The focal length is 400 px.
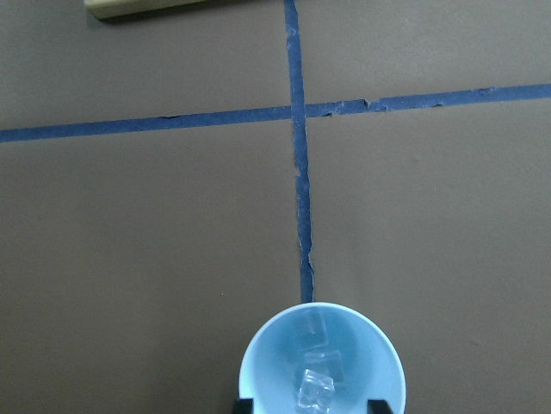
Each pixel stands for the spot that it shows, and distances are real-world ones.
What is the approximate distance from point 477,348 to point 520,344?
27 millimetres

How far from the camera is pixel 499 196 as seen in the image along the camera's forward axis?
0.266 metres

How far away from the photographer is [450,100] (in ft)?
0.907

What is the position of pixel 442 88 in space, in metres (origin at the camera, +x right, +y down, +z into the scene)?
(0.116, -0.082, 0.278)

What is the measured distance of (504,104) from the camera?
272 mm

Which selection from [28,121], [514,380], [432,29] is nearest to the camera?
[514,380]

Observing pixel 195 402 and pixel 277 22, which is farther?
pixel 277 22

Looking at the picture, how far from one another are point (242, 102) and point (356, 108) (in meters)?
0.083

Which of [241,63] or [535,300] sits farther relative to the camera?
[241,63]

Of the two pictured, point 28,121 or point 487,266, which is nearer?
point 487,266

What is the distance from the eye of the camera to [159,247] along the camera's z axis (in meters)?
0.286

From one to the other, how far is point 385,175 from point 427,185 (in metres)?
0.029

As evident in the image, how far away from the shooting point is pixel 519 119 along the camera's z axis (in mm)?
270

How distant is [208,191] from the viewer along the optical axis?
0.287 meters

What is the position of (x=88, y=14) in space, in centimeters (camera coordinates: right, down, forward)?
(-14.9, -15.1, 31.4)

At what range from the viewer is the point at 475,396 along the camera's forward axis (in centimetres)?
25.3

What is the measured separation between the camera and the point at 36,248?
296mm

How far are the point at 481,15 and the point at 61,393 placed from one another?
1.313 feet

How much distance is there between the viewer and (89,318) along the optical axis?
11.24 inches

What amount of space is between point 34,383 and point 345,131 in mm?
286

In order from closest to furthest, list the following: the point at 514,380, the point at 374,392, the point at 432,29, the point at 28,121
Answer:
the point at 374,392, the point at 514,380, the point at 432,29, the point at 28,121

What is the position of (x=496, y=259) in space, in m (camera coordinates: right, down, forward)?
(0.144, 0.035, 0.261)

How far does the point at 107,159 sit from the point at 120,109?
0.039 metres
